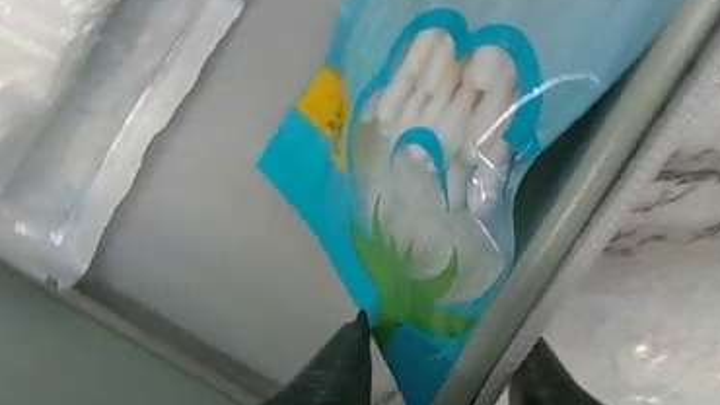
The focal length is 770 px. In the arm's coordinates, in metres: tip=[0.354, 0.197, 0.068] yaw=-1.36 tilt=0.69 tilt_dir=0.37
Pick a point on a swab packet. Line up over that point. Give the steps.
Swab packet: pixel (514, 61)
Spot straight below the gripper: (439, 340)
Gap right in the image ≈ 0.016 m
Gap up in the image ≈ 0.052 m
Image right, in the arm's axes = (cos(yaw), sin(yaw)) = (cos(-1.36), sin(-1.36)) = (0.209, -0.978)
Image up, in the arm's axes = (-sin(yaw), cos(yaw)) = (0.978, 0.209)
Move = gap right × image right + gap up × image up = 0.016 × (0.209, -0.978) + 0.052 × (0.978, 0.209) = (0.054, -0.005) m
Goal = tip + move = (0.354, 0.197) + (0.054, -0.005) = (0.408, 0.192) m
Length of the move = √(0.054² + (-0.005)²) = 0.054 m
Lined up before moving (within 0.02 m)? 0.054 ≥ 0.02, so no
